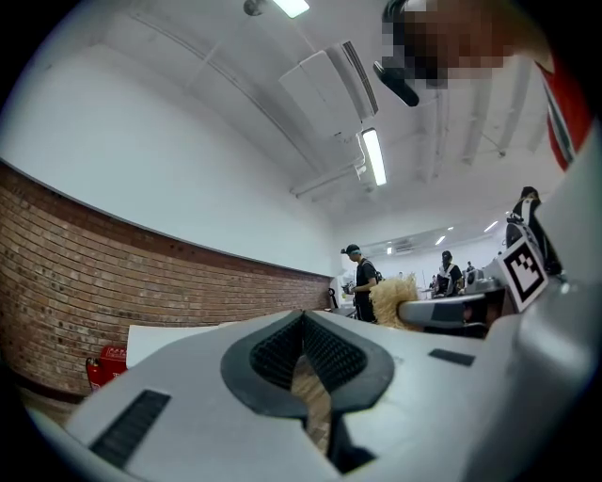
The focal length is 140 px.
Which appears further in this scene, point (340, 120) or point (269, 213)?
point (269, 213)

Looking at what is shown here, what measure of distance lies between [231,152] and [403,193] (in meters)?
3.96

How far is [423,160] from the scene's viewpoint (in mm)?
2348

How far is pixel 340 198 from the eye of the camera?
11.368 ft

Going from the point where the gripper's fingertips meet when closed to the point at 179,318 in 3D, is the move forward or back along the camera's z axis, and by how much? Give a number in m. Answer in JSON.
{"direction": "forward", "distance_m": 0.770}

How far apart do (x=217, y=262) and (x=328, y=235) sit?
288.8 centimetres

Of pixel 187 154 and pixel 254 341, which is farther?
pixel 187 154

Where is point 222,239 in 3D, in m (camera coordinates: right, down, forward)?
(-0.767, -0.012, 1.289)

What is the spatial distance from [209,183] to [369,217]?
3614 mm

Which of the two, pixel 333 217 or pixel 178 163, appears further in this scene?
pixel 333 217

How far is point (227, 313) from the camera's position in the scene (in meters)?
1.26

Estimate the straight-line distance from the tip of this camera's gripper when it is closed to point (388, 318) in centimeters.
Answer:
13.0

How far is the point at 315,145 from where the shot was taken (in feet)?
7.31

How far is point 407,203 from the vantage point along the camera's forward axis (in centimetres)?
308.6

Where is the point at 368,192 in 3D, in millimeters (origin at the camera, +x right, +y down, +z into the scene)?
(1428, -1025, 2756)

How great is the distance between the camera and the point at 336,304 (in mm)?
3097

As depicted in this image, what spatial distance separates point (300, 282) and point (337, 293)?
4.406ft

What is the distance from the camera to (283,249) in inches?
81.00

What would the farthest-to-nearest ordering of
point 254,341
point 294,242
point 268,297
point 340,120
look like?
point 294,242 > point 268,297 > point 340,120 > point 254,341

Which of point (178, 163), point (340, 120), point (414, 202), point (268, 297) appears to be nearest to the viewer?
point (178, 163)

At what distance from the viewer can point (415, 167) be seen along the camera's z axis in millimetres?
2551

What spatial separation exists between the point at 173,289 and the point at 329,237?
341.7cm

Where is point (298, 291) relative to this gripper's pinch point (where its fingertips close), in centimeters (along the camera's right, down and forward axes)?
(-4.5, 82.3, 226.7)

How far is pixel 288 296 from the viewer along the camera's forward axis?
2125mm

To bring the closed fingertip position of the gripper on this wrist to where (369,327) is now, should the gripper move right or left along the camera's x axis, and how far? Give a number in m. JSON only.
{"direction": "right", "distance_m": 0.029}

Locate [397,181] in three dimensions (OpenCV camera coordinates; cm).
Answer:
(244.8, -151.4, 304.0)

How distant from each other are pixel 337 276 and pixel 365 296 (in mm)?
1746
